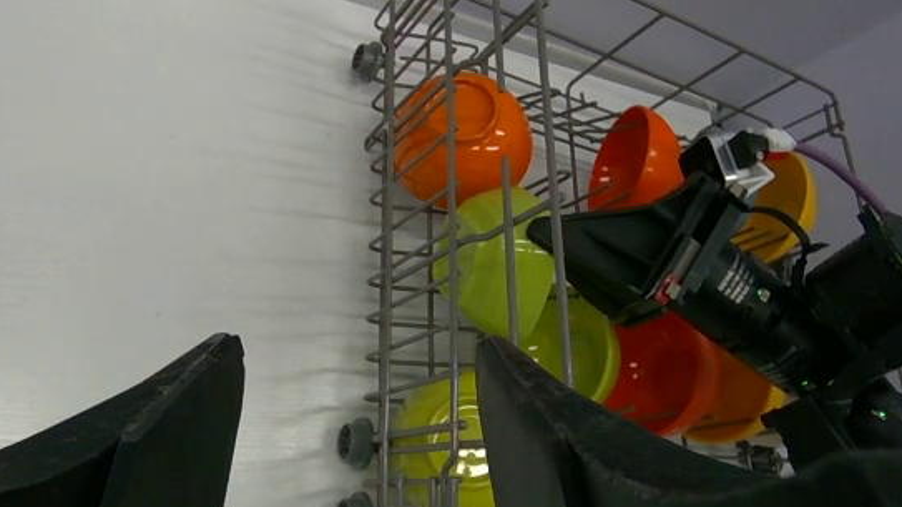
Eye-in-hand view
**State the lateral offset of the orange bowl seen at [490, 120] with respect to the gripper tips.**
right by 8cm

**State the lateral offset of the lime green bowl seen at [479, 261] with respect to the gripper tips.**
right by 7cm

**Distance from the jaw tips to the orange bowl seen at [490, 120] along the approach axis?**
31cm

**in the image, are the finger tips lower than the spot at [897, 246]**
yes

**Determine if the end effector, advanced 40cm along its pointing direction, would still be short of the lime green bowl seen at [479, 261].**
no

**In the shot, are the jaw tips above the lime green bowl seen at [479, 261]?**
no

